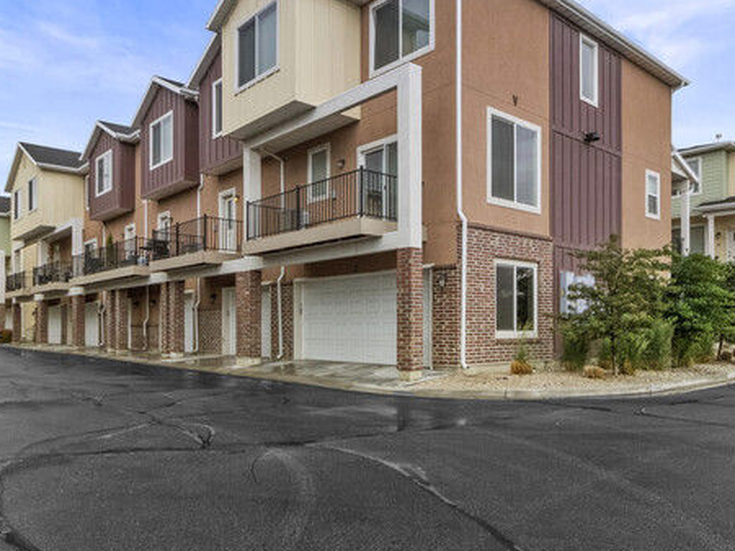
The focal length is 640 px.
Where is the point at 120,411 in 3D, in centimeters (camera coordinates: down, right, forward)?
(205, -376, 995)

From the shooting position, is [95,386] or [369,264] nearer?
[95,386]

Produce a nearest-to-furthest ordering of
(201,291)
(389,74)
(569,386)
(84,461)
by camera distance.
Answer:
1. (84,461)
2. (569,386)
3. (389,74)
4. (201,291)

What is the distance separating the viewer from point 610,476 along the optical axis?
5.88 meters

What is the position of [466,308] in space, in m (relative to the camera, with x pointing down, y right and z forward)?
(0.70, 2.18, 14.12)

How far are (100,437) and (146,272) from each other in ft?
54.9

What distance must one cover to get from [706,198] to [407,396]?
23.1m

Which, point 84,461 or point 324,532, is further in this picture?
point 84,461

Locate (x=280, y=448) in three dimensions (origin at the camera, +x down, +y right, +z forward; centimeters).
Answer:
(187, -94, 708)

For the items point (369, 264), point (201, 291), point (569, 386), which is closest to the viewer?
point (569, 386)

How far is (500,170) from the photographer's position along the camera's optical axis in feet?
50.5

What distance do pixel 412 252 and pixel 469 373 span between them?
2.87 meters

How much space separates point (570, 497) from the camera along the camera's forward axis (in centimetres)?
527

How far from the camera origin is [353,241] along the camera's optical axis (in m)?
14.8

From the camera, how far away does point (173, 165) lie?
23755 mm

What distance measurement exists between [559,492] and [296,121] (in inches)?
521

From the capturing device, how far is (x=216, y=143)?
21.5 metres

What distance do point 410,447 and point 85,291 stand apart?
2713cm

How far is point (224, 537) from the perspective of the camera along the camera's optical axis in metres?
4.48

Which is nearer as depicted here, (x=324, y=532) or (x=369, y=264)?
(x=324, y=532)

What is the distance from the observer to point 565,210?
56.9ft

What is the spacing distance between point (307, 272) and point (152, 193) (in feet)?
34.5

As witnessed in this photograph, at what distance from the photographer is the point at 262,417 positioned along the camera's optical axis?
30.2ft
